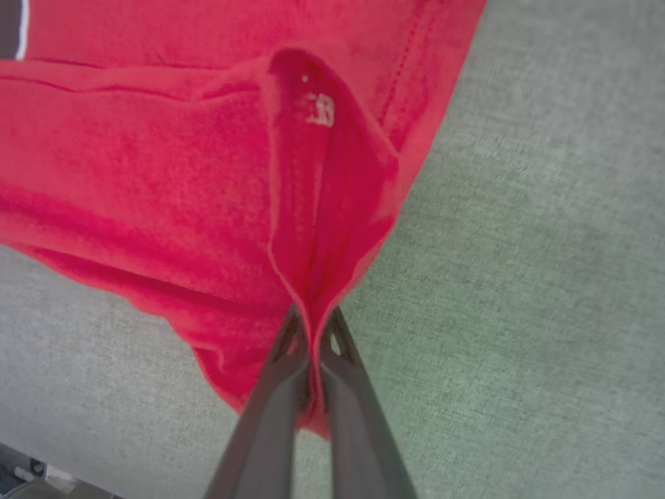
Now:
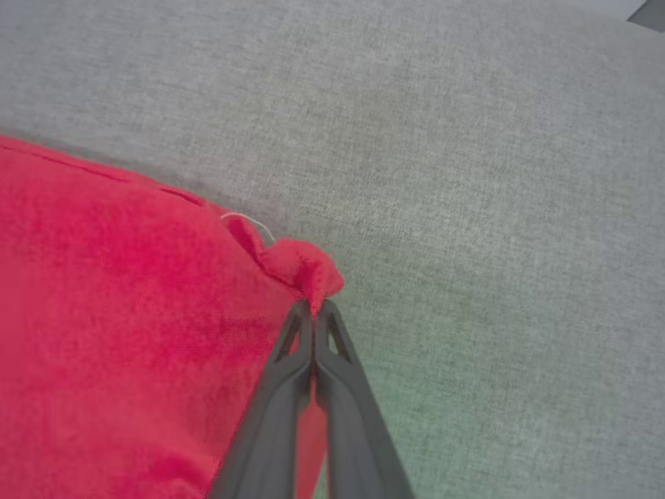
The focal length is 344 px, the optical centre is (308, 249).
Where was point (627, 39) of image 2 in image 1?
out of view
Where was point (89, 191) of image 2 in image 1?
out of view
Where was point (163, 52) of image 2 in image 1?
out of view
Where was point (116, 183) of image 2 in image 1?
out of view
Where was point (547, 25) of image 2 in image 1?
out of view
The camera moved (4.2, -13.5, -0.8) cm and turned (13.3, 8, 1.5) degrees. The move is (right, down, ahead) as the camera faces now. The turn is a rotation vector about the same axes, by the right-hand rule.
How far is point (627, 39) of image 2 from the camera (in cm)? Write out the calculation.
In image 1: out of view, so can't triangulate
Estimated depth ≈ 16.8 cm
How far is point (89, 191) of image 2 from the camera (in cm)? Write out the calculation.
In image 1: out of view, so can't triangulate
Estimated depth ≈ 12.7 cm
